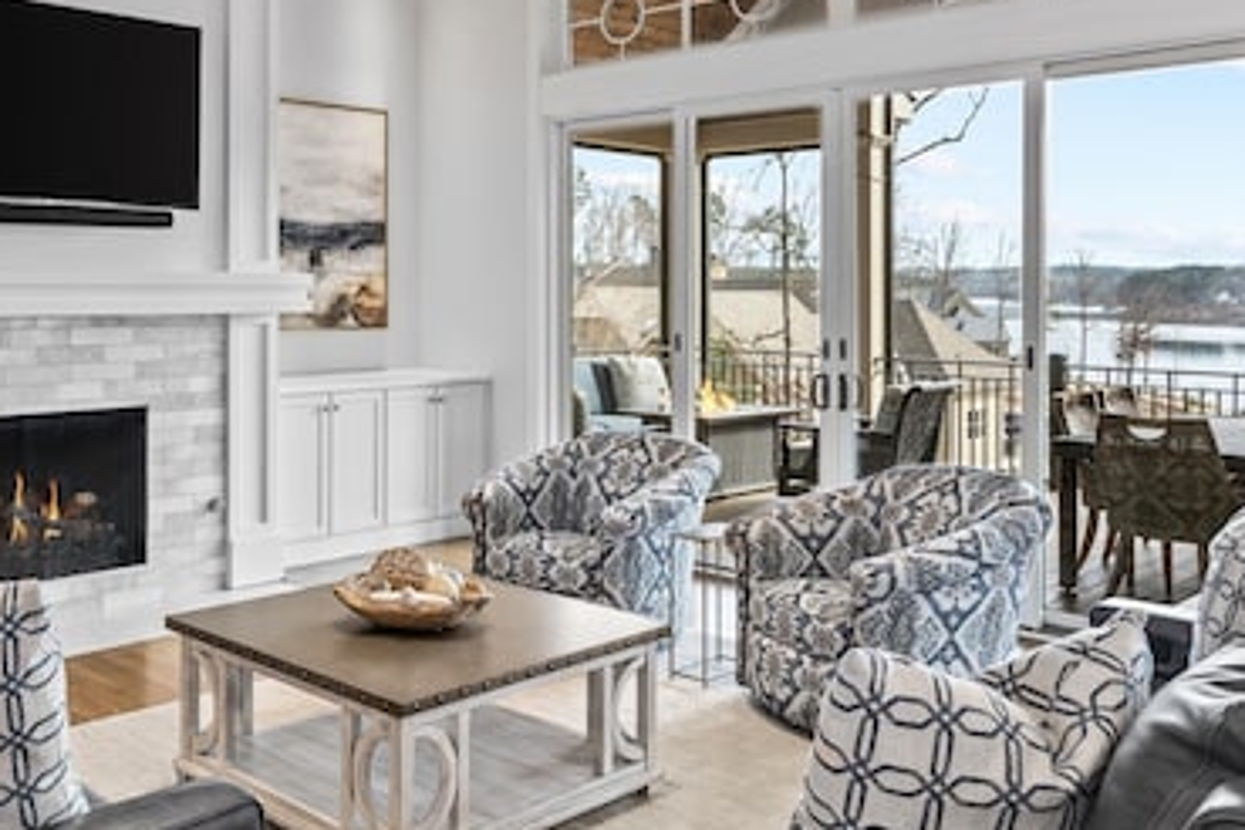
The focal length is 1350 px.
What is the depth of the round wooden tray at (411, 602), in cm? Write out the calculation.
Edge pixels: (340, 604), (488, 594)
True span ~ 37.0 cm
Span in the image = sqrt((488 - 340)**2 + (604 - 594)**2) = 148 px
Depth = focal length * true span / span in the image = 1350 * 37.0 / 148 = 337.5 cm
